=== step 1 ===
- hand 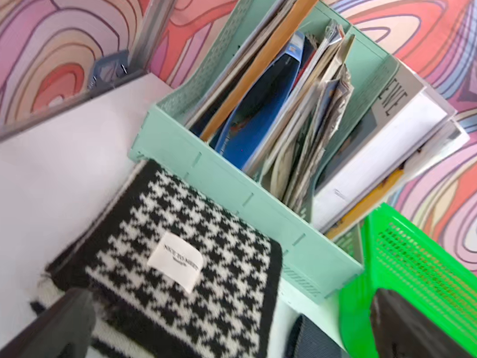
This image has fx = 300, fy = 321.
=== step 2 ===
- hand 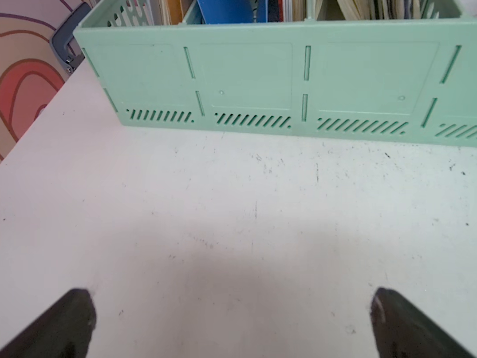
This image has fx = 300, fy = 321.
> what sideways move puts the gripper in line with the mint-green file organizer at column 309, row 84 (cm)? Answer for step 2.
right: 5.4 centimeters
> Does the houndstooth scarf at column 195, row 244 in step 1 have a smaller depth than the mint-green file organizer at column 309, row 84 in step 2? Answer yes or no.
no
